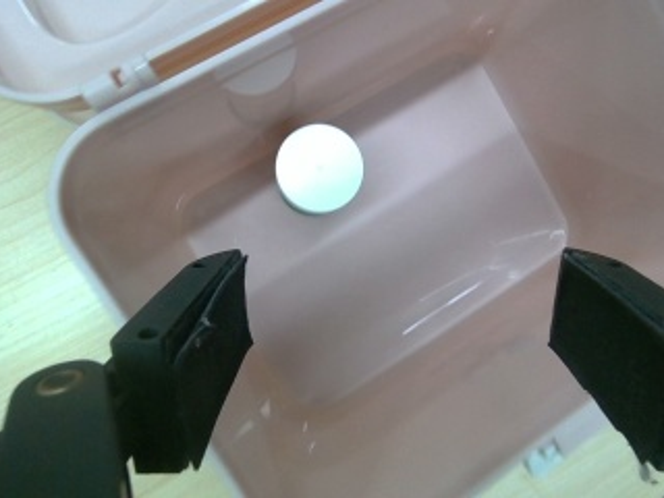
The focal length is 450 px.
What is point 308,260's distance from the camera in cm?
26.0

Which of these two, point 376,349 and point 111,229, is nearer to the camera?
point 111,229

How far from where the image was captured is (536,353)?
194 millimetres

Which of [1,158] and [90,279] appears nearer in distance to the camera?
[90,279]

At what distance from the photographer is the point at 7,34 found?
0.473 ft

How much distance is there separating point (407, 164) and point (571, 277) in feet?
0.610

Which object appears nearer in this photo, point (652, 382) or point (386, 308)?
point (652, 382)

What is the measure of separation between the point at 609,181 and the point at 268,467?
0.218 meters

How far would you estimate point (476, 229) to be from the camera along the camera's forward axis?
271 mm

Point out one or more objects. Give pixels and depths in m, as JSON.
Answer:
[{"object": "bottle", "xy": [318, 169], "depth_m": 0.204}]

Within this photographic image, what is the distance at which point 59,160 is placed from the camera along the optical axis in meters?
0.125

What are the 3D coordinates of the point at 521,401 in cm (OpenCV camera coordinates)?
(7.3, 5.9, 16.8)

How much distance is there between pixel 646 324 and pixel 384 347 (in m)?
0.202

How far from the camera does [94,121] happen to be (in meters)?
0.126

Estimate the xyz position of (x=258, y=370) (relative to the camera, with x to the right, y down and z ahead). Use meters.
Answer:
(-0.041, 0.069, 0.256)

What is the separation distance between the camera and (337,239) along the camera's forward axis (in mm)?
261

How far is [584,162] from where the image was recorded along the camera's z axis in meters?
0.240

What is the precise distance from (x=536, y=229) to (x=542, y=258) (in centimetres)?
1.9
